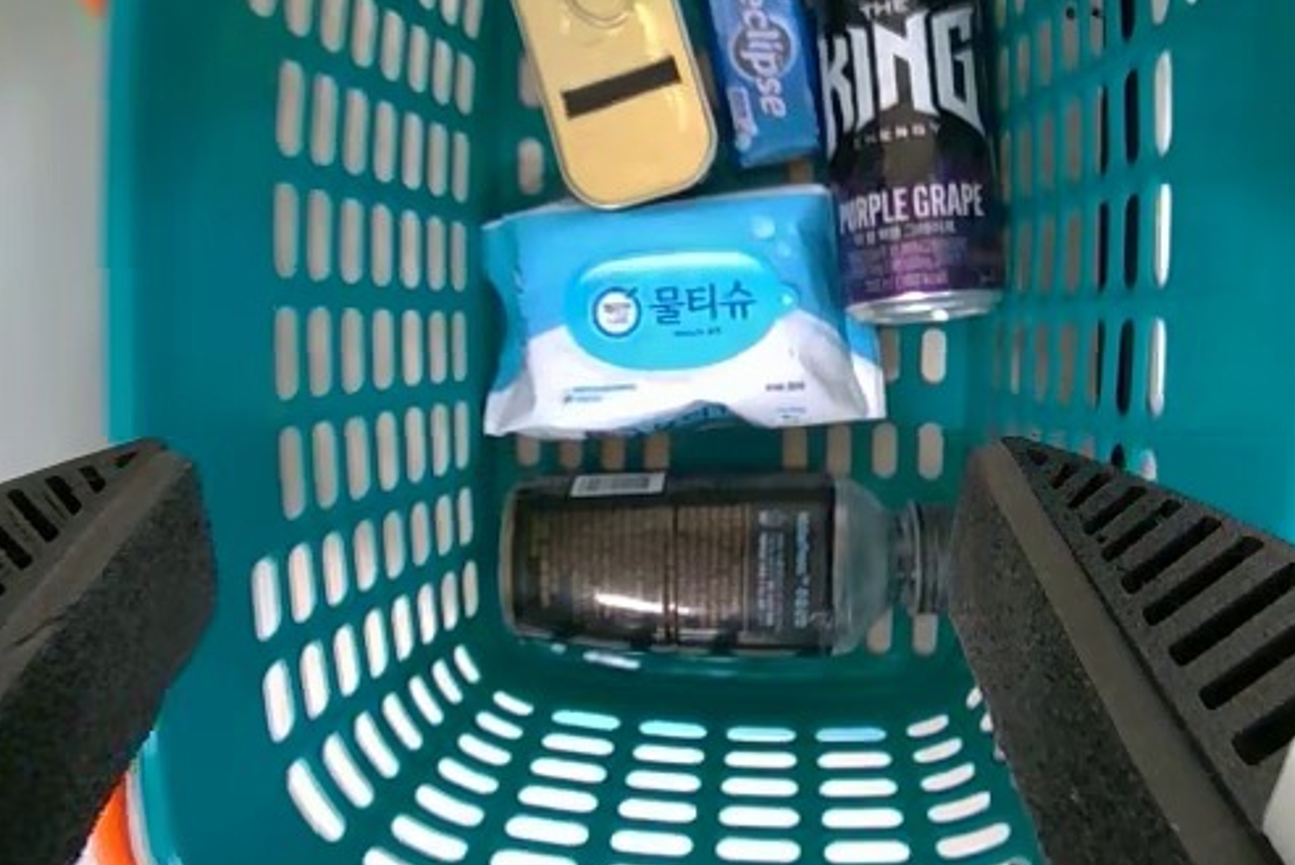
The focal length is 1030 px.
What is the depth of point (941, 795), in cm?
34.0
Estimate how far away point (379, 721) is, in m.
0.34
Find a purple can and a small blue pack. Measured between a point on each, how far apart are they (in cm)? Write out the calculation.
Purple can: pixel (904, 82), depth ~ 34.0 cm
Small blue pack: pixel (760, 53), depth ~ 38.3 cm
Offset in the image plane ~ 4.9 cm
Depth offset = 38.3 - 34.0 = 4.3 cm
Total distance = sqrt(offset in the image plane**2 + depth offset**2) = sqrt(4.9**2 + 4.3**2) = 6.5 cm
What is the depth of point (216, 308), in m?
0.25
